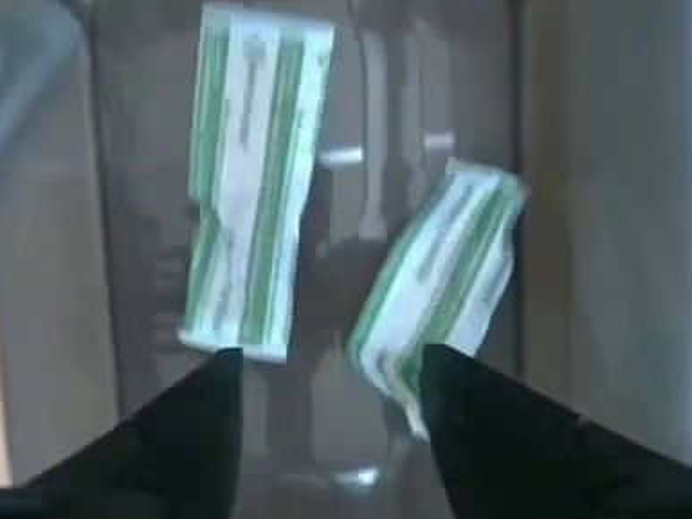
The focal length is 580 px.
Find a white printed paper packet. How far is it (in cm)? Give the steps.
Location: (265, 51)
Opposite edges: (190, 174), (307, 191)
Apparent span = √((307 - 190)² + (191 - 174)²) = 118 px
Real span ≈ 3.3 cm
Distance from the camera = focal length · real span / apparent span = 580 · 3.3 / 118 = 16.2 cm
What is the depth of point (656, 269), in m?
0.165
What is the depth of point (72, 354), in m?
0.171
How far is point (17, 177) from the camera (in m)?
0.166
